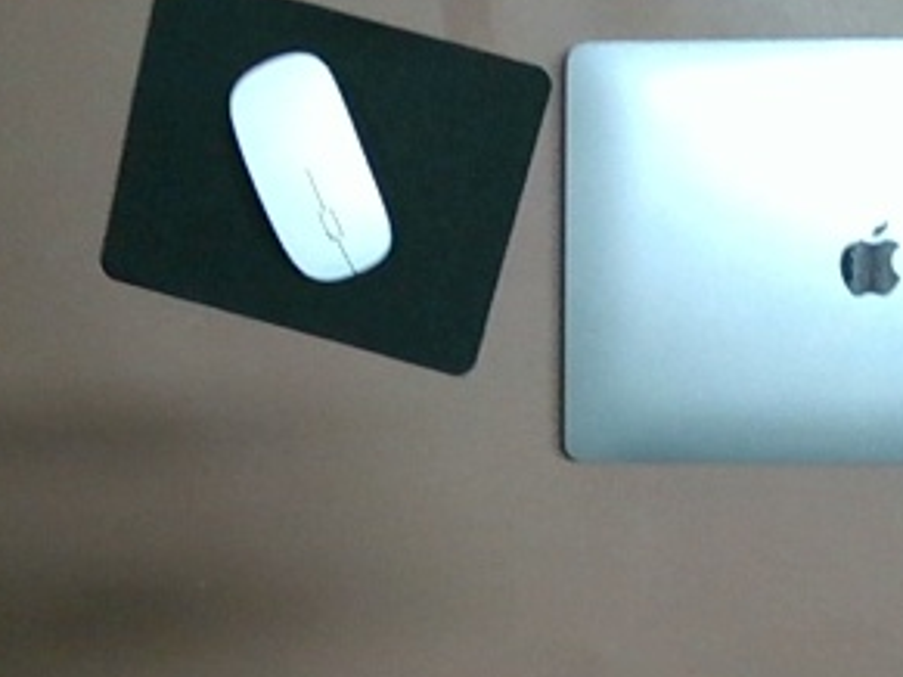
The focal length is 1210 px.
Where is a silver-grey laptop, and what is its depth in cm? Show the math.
Location: (848, 249)
Edge pixels: (879, 41), (879, 461)
Apparent span = 461 - 41 = 420 px
Real span ≈ 20.8 cm
Depth = focal length * real span / apparent span = 1210 * 20.8 / 420 = 59.9 cm
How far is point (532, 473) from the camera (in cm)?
64.5
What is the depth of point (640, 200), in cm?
60.5
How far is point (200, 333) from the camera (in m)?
0.643
